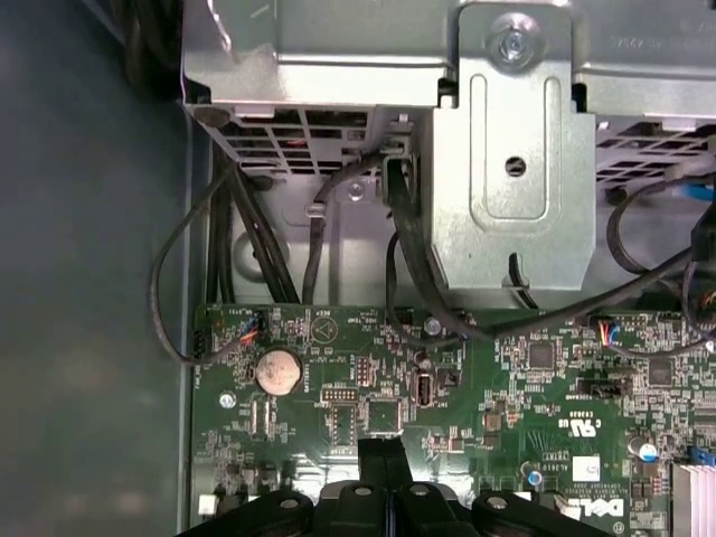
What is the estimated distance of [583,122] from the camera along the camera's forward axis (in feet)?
0.423

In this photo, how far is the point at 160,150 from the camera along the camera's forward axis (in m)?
0.172

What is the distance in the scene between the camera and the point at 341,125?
148 mm

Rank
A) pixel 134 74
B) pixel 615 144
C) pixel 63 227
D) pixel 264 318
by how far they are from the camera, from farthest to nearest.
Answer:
1. pixel 264 318
2. pixel 615 144
3. pixel 134 74
4. pixel 63 227

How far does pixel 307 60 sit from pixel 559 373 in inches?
6.89

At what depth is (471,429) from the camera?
207 millimetres

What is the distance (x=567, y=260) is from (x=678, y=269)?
0.394 feet

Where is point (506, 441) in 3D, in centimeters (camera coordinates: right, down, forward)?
(7.1, 7.9, 20.7)

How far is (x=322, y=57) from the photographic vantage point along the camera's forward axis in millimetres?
128

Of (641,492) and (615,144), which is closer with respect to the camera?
(615,144)

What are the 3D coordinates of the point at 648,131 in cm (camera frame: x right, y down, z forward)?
(9.7, -4.7, 14.6)

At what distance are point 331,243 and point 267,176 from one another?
0.045 meters

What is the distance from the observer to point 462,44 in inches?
5.07

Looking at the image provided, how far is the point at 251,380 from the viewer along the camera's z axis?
20.4 cm

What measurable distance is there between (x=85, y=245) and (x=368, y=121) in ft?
0.305

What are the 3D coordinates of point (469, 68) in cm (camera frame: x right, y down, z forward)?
(3.3, -6.0, 12.9)

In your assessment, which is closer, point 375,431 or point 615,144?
point 615,144

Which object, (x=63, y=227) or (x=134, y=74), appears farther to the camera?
(x=134, y=74)

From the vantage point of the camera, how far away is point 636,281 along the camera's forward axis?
19.5cm

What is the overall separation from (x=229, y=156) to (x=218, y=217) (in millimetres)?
46

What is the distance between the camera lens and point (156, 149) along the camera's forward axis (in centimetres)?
16.8

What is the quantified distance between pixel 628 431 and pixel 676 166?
0.123 meters

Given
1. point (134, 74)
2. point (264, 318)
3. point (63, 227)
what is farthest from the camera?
point (264, 318)
